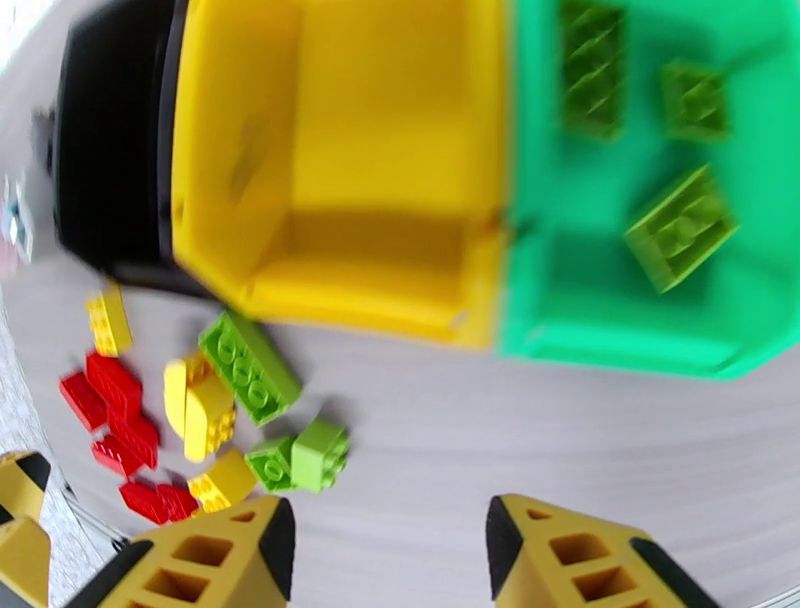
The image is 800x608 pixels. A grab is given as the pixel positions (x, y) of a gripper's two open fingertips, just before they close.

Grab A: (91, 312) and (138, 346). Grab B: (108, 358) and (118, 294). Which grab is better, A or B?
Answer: A

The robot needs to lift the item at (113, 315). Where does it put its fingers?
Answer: [[96, 287], [131, 354]]

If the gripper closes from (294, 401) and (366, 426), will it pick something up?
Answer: No

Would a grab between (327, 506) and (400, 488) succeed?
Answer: No

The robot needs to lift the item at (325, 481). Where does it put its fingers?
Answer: [[301, 412], [353, 477]]

